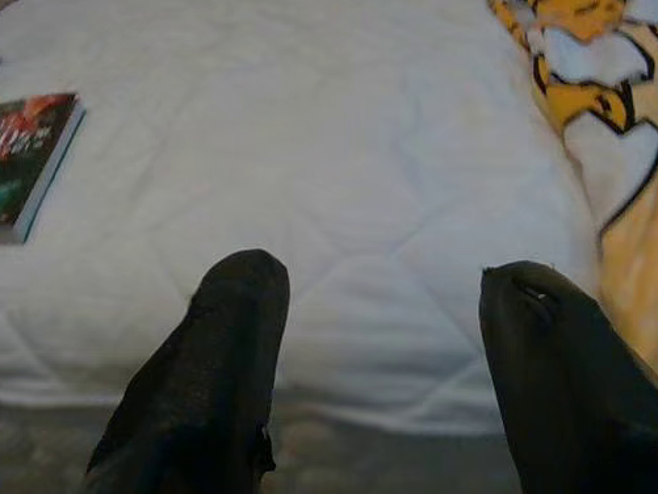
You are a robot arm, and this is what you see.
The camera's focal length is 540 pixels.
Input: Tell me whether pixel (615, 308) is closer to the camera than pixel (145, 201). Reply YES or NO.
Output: YES
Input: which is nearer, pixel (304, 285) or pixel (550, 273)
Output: pixel (550, 273)
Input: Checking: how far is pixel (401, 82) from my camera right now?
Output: 21.0 in
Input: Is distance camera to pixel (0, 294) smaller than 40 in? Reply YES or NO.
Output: YES
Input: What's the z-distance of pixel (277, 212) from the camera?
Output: 16.4 in
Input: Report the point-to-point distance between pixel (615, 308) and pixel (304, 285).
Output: 7.8 in
